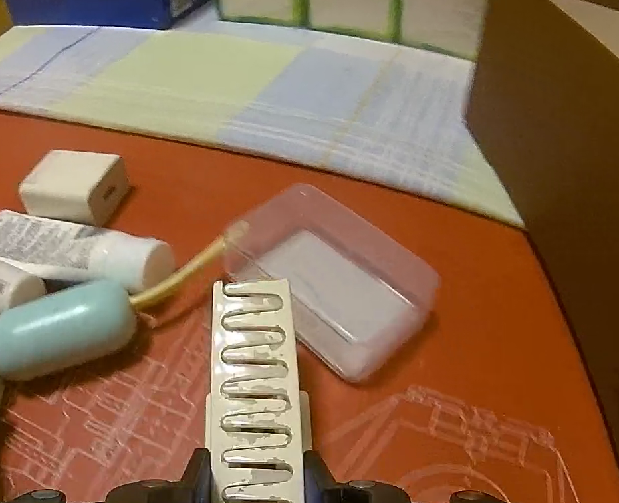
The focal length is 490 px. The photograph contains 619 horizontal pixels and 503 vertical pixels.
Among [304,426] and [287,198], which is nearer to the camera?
[304,426]

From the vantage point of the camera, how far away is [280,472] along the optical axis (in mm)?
117

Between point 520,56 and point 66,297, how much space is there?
0.829ft

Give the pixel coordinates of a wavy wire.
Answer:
[256,403]

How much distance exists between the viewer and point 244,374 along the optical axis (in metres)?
0.133

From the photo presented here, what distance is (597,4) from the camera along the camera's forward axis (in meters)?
0.257

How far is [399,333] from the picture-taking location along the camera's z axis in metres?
0.210

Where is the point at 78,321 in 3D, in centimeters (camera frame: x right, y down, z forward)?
(-9.2, 2.6, 18.3)

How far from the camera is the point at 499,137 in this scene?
27.9 centimetres

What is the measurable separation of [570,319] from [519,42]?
0.146 meters

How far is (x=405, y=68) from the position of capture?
0.371 metres

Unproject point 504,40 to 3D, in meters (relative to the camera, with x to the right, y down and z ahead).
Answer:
(0.111, -0.123, 0.250)

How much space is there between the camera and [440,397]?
19.5cm

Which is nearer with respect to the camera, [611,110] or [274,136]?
[611,110]

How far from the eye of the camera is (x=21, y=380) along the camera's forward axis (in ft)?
0.590

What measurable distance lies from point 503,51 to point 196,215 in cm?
19.6

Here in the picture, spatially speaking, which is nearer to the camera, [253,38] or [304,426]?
[304,426]

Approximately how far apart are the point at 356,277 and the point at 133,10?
1.175ft
